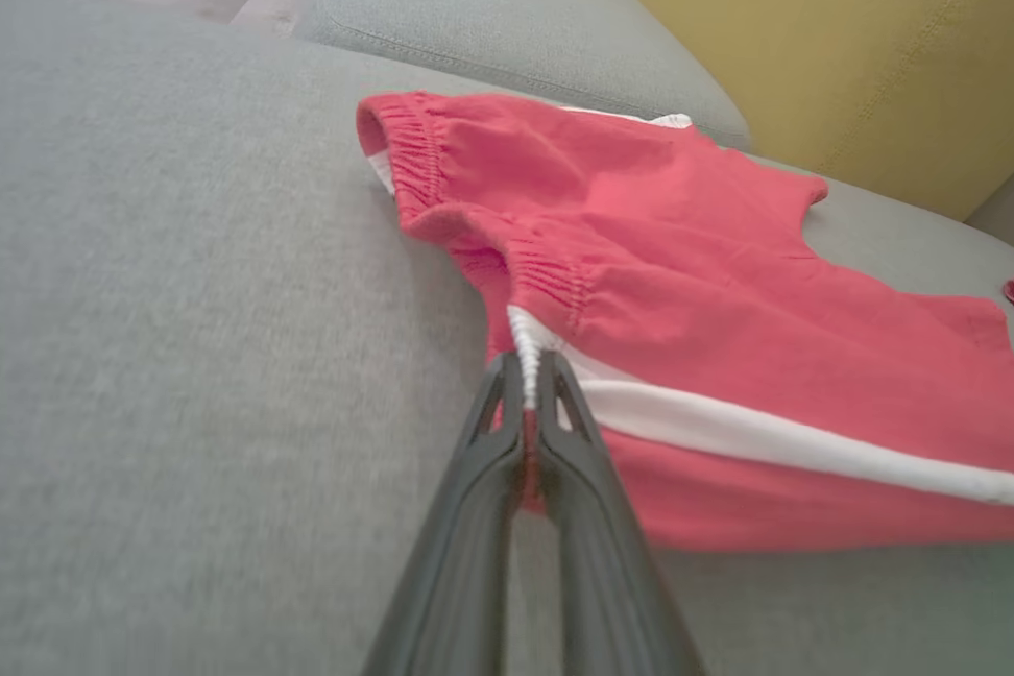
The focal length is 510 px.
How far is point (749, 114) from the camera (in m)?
0.725
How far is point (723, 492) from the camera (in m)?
0.129
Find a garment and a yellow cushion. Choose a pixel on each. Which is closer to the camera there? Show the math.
Garment: pixel (774, 437), depth ≈ 13.2 cm
Yellow cushion: pixel (904, 43), depth ≈ 53.5 cm
Compare the depths: 13.2 < 53.5
Answer: garment
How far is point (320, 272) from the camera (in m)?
0.181
